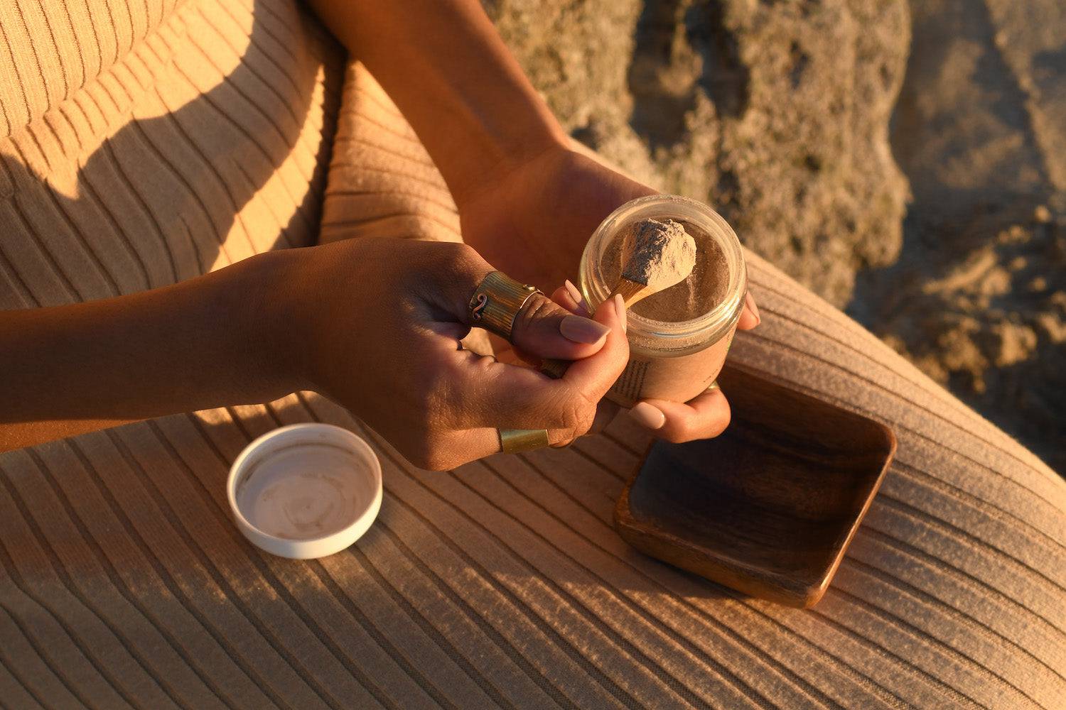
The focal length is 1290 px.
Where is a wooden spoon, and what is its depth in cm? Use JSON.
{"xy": [645, 268], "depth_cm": 49.8}
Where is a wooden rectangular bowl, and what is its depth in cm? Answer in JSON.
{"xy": [759, 492], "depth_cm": 61.4}
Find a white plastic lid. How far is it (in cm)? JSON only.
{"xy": [305, 490], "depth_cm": 59.9}
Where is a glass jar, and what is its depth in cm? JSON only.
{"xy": [669, 342], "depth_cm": 51.1}
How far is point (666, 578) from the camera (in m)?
0.569
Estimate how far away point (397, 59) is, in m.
0.680
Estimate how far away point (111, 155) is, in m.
0.599
